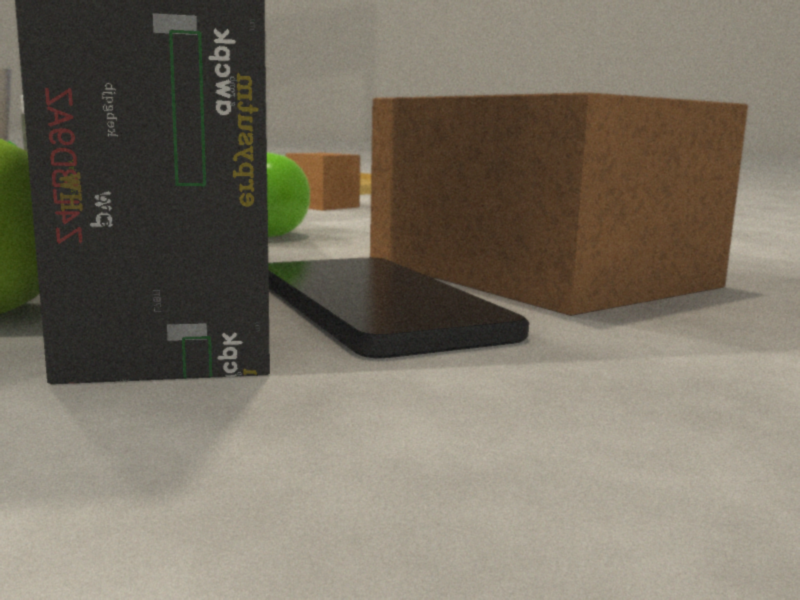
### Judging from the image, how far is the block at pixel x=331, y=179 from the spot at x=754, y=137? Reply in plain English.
Straight line: 296.8 centimetres.

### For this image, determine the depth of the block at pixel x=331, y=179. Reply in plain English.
I'd say 66.3 centimetres.

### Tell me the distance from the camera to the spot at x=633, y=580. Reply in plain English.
Estimated at 12.8 centimetres.

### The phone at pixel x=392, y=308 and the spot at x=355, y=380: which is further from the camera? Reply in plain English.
The farther one is the phone at pixel x=392, y=308.

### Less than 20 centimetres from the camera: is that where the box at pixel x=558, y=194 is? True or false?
false

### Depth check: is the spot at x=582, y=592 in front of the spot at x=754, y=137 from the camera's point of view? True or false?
true

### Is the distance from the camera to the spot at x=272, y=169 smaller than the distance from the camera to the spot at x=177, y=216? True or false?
false

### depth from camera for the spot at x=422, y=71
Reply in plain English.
Estimated at 349.3 centimetres.

